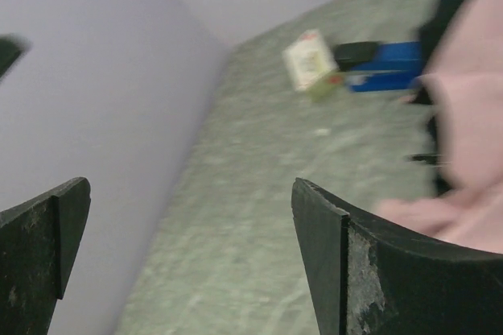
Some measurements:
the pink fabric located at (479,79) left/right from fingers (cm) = 15.6 right
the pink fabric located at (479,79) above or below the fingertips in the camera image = above
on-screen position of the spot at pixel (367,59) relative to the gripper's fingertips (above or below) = above
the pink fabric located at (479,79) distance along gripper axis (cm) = 6.7
